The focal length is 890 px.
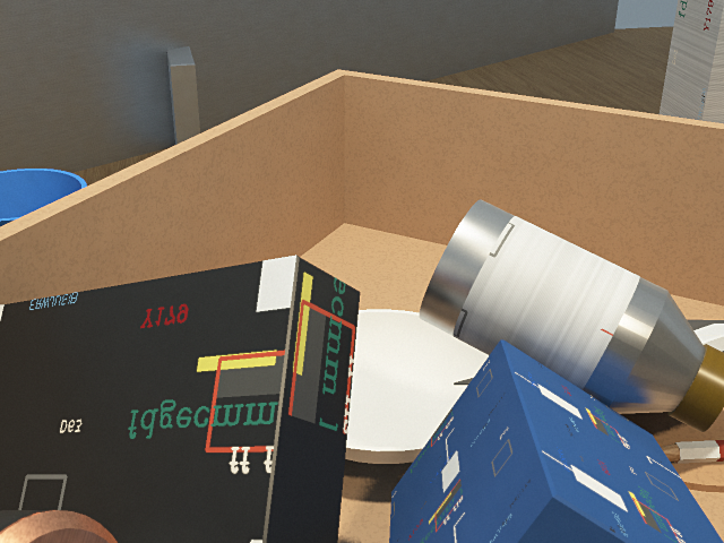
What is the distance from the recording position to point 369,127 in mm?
651

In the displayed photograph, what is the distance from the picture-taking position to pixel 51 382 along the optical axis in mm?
352

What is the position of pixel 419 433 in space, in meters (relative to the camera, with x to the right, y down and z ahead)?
(0.029, 0.083, 0.453)

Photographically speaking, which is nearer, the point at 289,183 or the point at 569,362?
the point at 569,362

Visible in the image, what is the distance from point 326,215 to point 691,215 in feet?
0.841

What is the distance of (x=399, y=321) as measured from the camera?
0.509m

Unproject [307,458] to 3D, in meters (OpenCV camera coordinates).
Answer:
(-0.018, 0.061, 0.292)

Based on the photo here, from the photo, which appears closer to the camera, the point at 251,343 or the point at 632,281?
the point at 251,343

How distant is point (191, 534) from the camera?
286mm

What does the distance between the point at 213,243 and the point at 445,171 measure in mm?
187

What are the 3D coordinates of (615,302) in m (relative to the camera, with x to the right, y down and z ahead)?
(0.090, 0.011, 0.316)

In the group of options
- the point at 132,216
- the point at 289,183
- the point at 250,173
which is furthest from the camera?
the point at 289,183

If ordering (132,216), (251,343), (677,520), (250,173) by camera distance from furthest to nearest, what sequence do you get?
(250,173), (132,216), (251,343), (677,520)

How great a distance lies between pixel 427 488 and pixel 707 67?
1.646ft

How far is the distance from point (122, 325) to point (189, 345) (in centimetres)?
3.9

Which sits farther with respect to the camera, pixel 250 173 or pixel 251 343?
pixel 250 173

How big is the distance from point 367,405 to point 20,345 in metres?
0.182

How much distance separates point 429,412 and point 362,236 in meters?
0.230

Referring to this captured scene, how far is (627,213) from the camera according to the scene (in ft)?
1.927

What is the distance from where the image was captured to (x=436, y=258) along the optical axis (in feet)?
2.105

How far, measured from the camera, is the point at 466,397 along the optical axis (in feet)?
1.039

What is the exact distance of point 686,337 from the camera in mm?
319

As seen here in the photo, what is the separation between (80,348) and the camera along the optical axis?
34.9 cm
